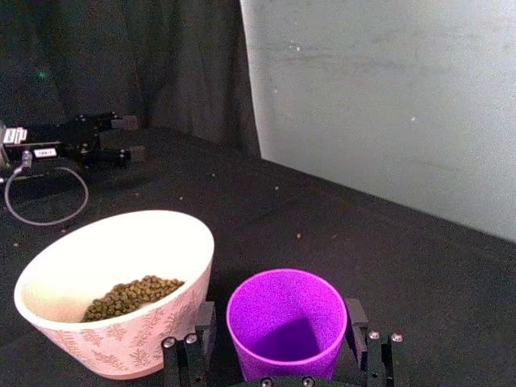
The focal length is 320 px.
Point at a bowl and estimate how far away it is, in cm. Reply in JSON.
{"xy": [121, 249], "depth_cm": 28.4}
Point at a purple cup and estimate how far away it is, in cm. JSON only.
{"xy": [285, 316], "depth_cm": 16.9}
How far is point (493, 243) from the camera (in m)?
0.341
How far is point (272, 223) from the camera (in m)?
0.413
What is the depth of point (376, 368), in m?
0.125
